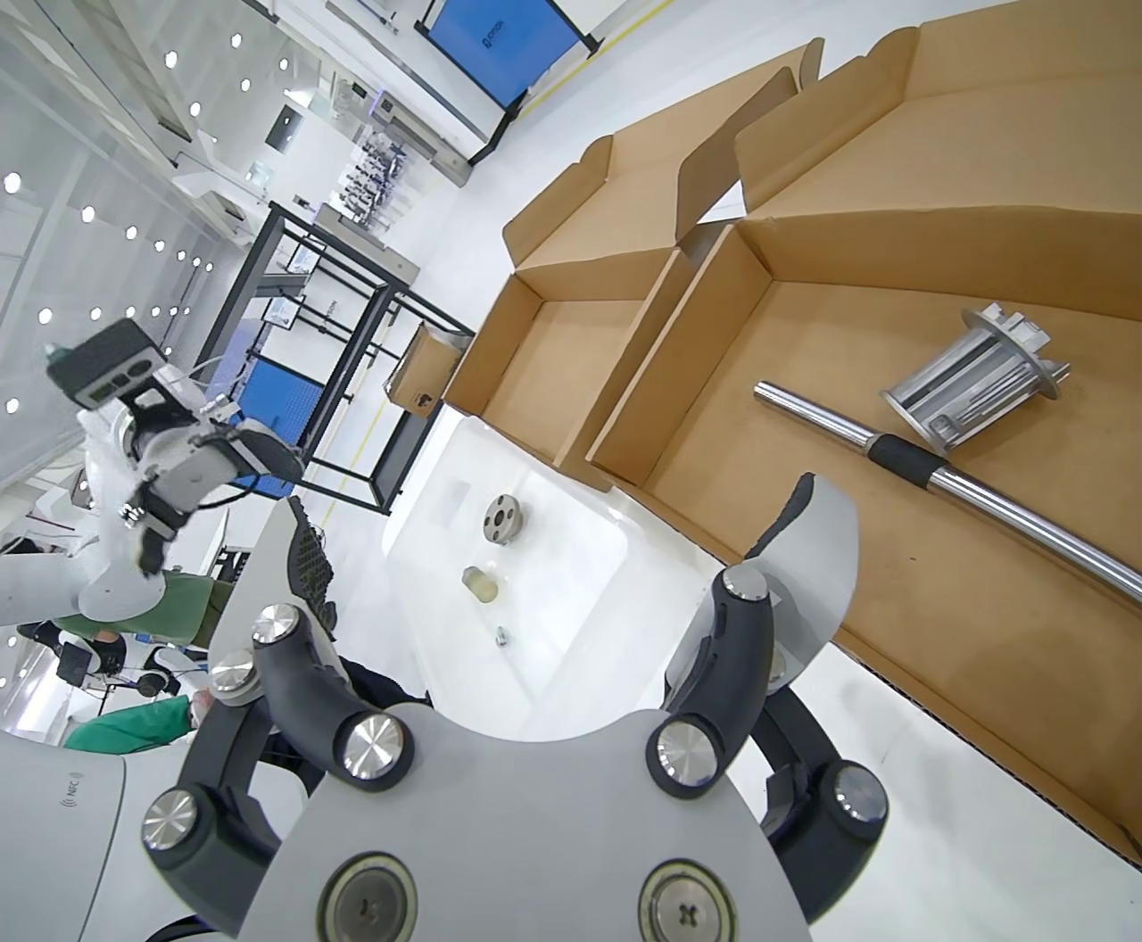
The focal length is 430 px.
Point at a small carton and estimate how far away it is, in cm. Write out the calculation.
Pixel: (426, 369)
Opposite edges: (403, 409), (446, 330)
Size in the image = √((446 - 403)² + (409 - 330)²) = 90 px
Real size ≈ 31.3 cm
Distance from the camera = focal length × real size / size in the image = 430 × 31.3 / 90 = 149.5 cm
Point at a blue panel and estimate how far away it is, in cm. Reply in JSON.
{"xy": [498, 30], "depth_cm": 317.6}
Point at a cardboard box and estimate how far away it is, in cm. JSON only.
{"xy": [573, 355], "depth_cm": 52.2}
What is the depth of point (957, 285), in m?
0.23
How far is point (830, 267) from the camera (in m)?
0.28
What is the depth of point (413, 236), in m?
4.35
